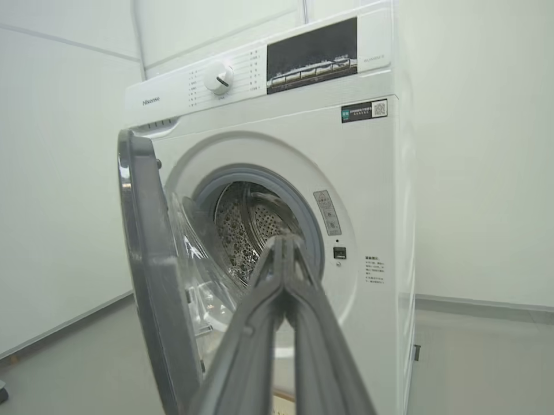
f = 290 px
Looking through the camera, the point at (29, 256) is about 1025 mm away.
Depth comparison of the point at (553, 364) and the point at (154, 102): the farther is the point at (553, 364).
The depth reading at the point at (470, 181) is 869 mm.
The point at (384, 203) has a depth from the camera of 408 mm.
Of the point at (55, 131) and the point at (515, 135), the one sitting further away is the point at (55, 131).
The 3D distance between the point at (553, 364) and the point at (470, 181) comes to 552 mm.
